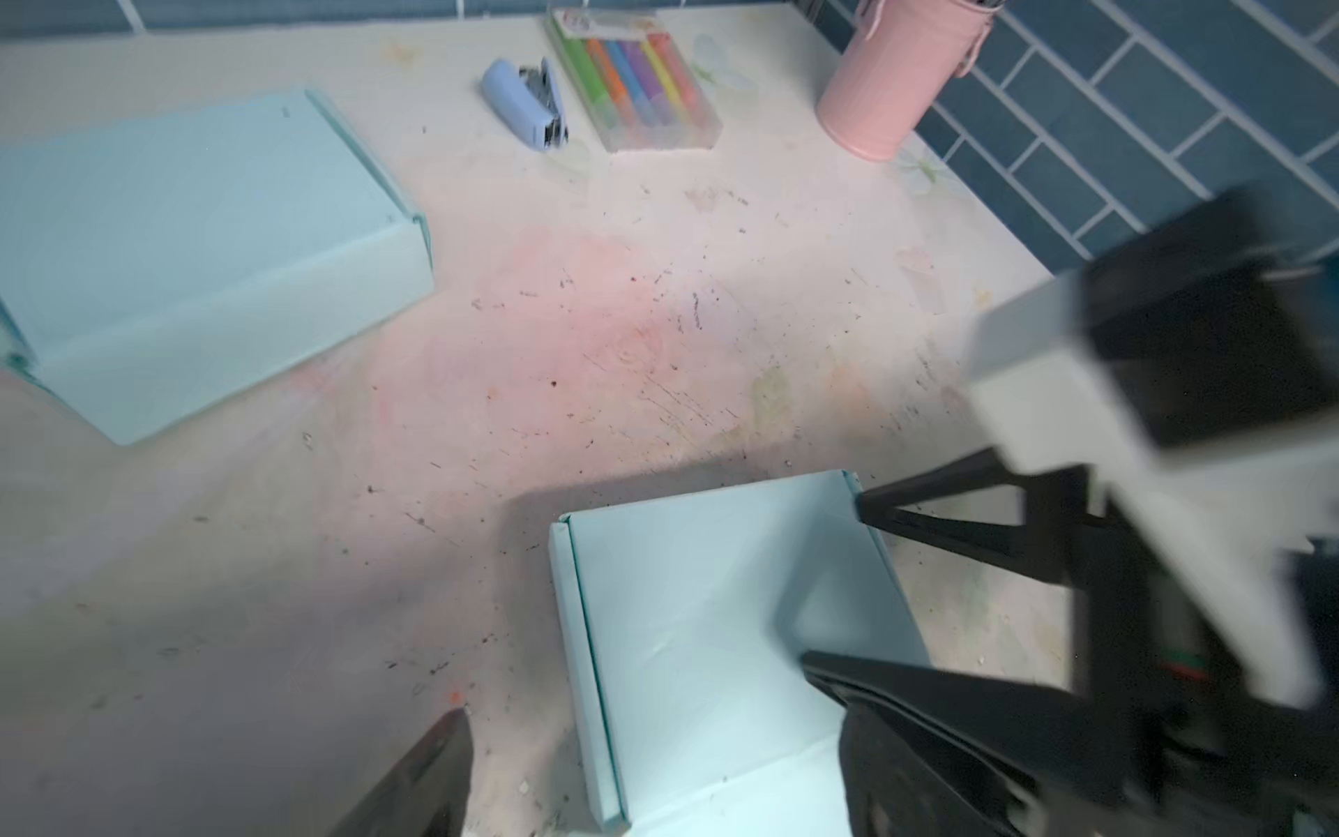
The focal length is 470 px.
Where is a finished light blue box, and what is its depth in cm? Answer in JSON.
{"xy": [211, 239], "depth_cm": 20.1}
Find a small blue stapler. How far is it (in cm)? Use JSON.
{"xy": [523, 94], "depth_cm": 32.1}
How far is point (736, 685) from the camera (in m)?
0.18
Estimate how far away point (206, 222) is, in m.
0.20
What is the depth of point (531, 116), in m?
0.32
